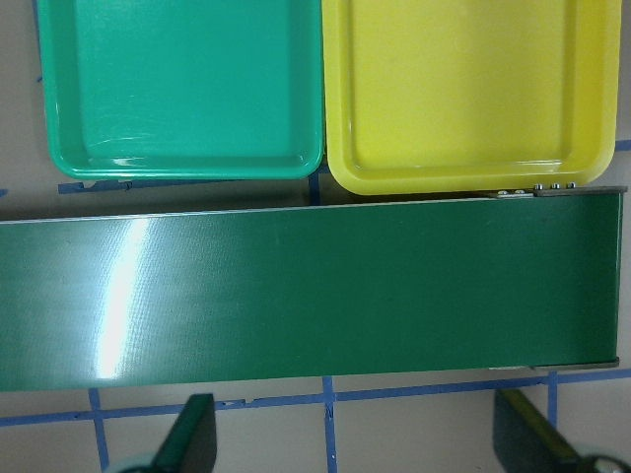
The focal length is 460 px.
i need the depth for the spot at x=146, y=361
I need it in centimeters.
About 40.3 centimeters from the camera.

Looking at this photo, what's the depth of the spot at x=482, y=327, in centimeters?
It's about 40.0 centimeters away.

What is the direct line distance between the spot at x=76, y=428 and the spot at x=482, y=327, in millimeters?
Best guess: 428 millimeters.

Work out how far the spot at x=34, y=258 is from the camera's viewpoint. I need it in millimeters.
It's 389 millimeters away.

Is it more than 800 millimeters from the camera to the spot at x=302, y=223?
No

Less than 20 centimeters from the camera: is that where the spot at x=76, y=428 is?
No

